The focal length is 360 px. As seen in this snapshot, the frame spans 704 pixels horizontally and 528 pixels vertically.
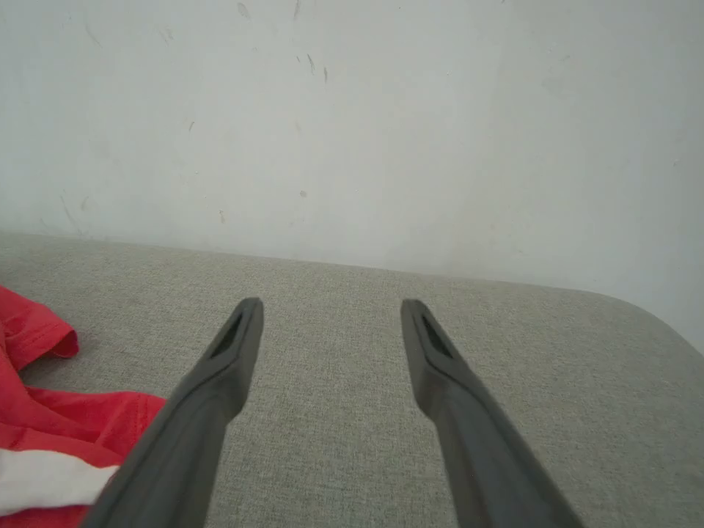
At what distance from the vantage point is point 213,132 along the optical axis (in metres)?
0.481

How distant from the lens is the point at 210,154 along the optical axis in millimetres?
498

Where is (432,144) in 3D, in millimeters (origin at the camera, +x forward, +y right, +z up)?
(471, 103, 154)

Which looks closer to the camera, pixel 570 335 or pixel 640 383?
pixel 640 383

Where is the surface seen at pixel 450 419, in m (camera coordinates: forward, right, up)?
(0.073, 0.019, -0.031)

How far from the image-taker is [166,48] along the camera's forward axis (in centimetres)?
43.1

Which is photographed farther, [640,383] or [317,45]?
[317,45]

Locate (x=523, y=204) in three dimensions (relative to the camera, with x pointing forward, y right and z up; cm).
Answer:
(50.4, 23.3, 8.1)

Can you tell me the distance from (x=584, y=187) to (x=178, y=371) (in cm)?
51.9

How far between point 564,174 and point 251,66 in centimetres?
42.1

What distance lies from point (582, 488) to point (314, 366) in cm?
17.6

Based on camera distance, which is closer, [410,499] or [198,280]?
[410,499]

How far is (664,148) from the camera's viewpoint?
0.451 m

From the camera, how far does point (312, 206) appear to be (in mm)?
529

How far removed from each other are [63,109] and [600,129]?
0.712 m

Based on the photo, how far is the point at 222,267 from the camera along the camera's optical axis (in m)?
0.394

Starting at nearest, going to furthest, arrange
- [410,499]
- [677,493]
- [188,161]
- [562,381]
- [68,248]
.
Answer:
[410,499] → [677,493] → [562,381] → [68,248] → [188,161]

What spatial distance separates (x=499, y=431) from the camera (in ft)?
0.217

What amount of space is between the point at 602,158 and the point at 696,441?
34.4 centimetres

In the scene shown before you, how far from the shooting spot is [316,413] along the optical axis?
22.8 cm

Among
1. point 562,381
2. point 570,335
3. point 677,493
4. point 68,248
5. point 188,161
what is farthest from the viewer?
point 188,161

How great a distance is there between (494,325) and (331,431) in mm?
196

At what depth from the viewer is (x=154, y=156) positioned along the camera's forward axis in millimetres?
505
